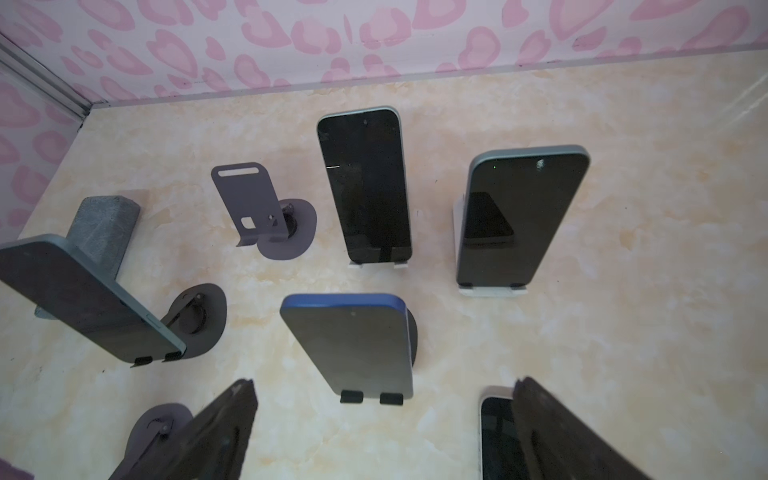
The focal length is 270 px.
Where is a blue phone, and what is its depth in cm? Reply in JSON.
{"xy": [348, 329], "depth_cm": 15.5}
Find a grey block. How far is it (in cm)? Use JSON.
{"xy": [102, 225], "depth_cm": 36.8}
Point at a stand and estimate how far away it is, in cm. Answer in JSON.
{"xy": [273, 224], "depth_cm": 29.6}
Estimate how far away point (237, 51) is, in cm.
43.7
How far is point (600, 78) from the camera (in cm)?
36.1
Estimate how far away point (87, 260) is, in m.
0.20
